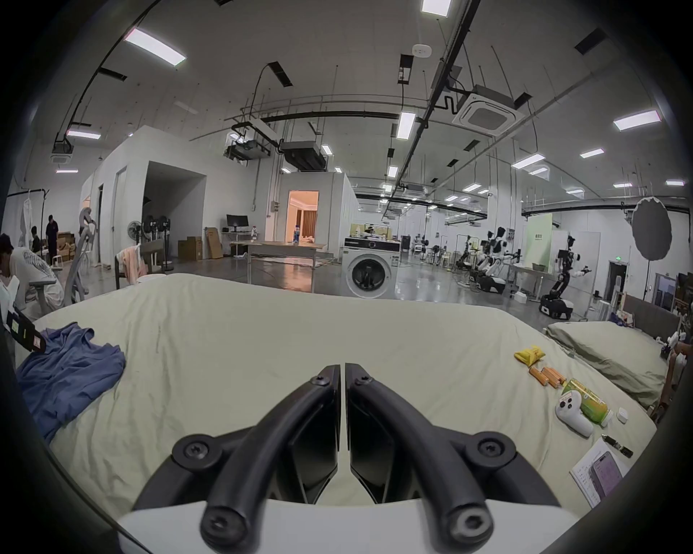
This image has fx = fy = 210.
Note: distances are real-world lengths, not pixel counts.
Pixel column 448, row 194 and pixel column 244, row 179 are 26 feet apart.
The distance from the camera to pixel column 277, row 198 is 22 feet.
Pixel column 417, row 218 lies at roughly 25 feet from the camera.
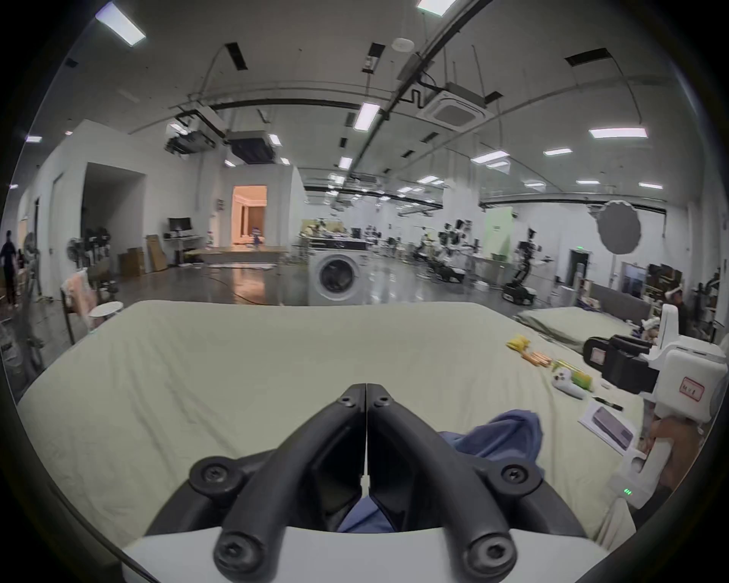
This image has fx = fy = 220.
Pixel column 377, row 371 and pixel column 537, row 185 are 36 feet apart.
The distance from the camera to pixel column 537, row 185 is 22 feet.
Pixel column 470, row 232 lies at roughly 22 feet from the camera.
